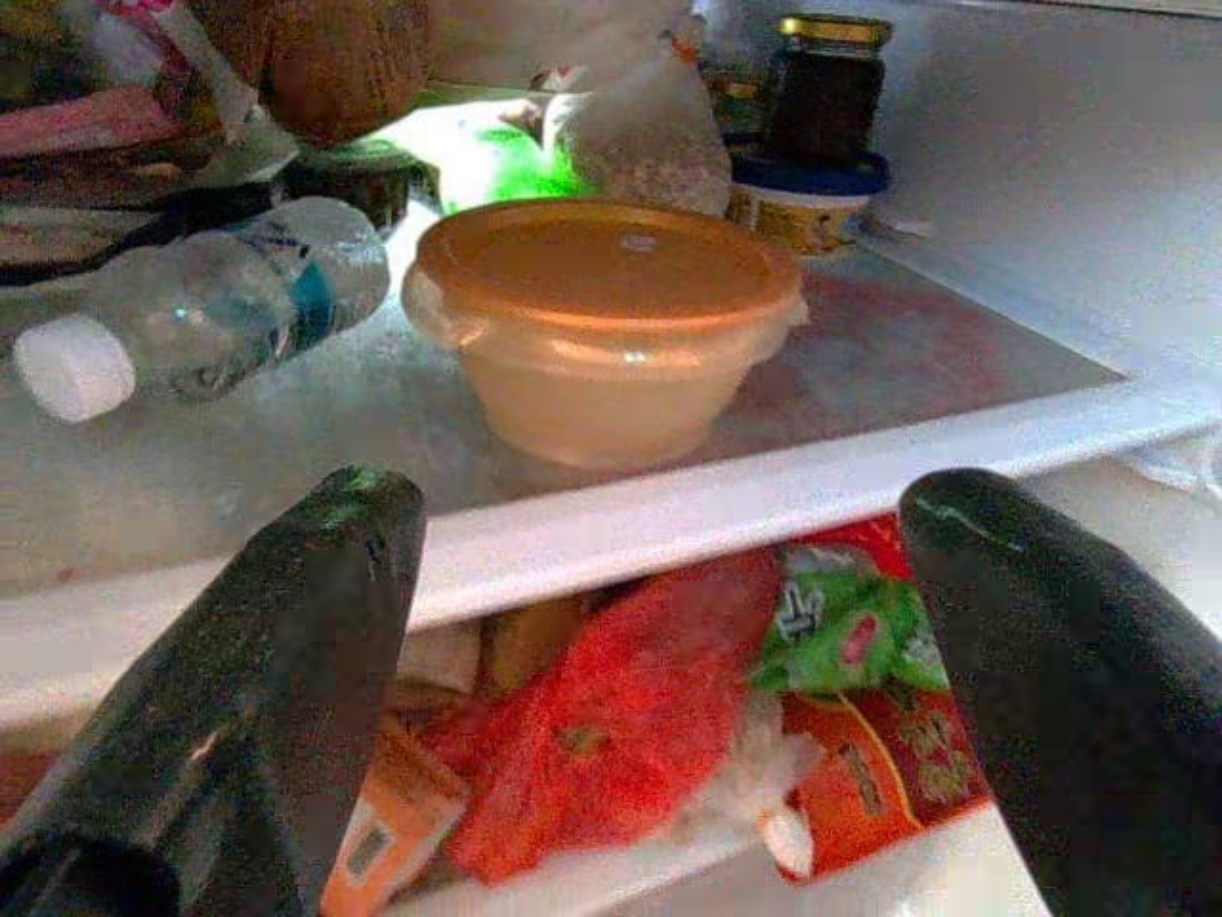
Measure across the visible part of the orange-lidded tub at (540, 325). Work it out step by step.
Actual span ≈ 11.3 cm
Edges: (402, 302), (760, 362)
Span in the image = sqrt((760 - 402)^2 + (362 - 302)^2) = 363 px
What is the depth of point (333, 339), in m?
0.318
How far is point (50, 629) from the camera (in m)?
0.180
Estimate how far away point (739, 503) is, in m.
0.253
